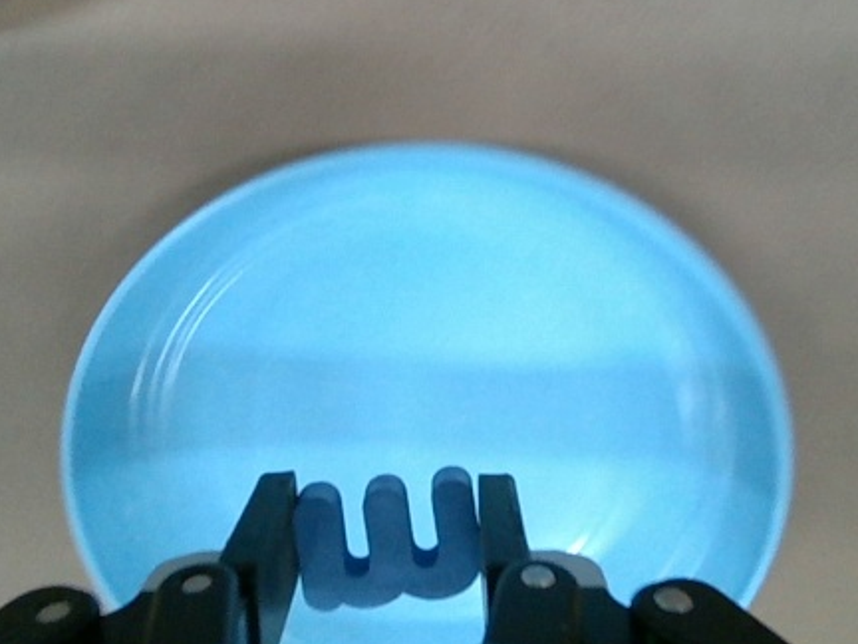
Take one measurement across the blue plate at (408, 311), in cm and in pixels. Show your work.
Physical size ~ 19.0 cm
Opposite edges: (76, 373), (777, 373)
Size in the image = 777 - 76 = 701 px
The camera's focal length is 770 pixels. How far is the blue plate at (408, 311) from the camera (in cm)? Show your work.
Distance from the camera = focal length * physical size / size in the image = 770 * 19.0 / 701 = 20.9 cm
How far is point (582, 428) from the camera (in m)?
0.227
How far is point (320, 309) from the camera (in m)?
0.217
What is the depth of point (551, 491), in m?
0.234
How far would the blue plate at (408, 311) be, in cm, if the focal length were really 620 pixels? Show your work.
Distance from the camera = focal length * physical size / size in the image = 620 * 19.0 / 701 = 16.8 cm
